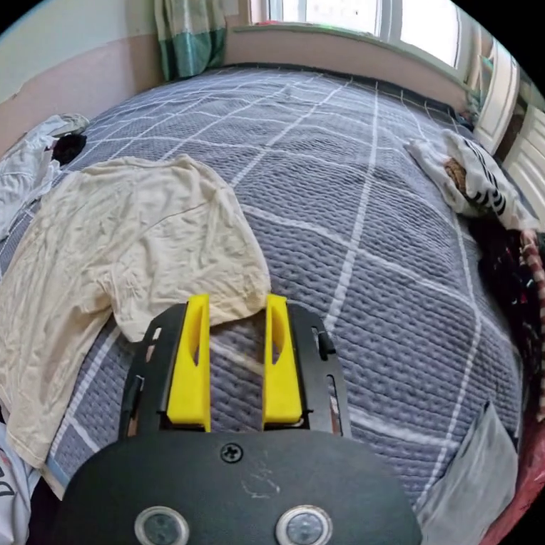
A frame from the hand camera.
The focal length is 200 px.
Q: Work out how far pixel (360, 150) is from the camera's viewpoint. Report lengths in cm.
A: 35.6
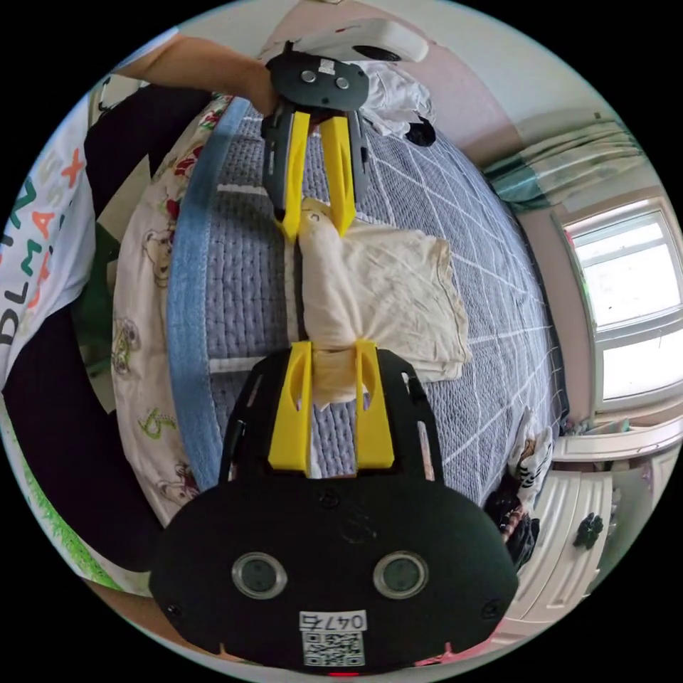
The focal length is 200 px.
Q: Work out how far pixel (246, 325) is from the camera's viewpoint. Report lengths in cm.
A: 15.9
